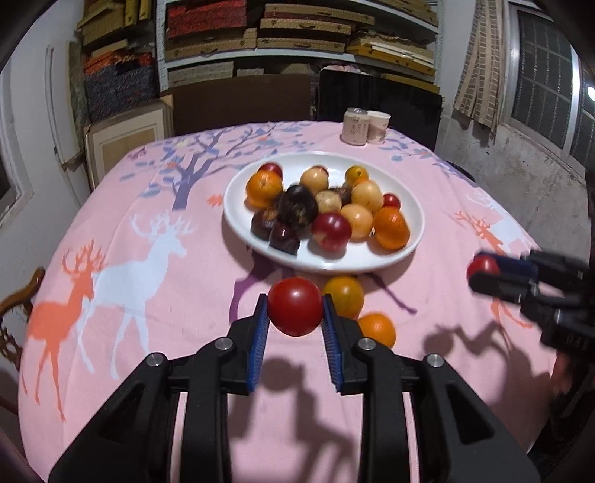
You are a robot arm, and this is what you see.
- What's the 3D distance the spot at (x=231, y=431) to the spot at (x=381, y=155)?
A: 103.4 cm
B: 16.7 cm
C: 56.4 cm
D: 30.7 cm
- C: 56.4 cm
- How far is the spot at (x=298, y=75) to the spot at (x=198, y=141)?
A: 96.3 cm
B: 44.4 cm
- A: 96.3 cm
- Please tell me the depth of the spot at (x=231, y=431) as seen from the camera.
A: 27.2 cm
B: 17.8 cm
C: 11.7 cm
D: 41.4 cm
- C: 11.7 cm
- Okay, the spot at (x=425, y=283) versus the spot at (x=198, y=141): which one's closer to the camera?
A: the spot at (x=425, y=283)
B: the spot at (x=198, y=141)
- A: the spot at (x=425, y=283)
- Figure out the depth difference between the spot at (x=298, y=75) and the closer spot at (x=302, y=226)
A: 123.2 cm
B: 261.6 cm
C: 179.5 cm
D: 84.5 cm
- D: 84.5 cm
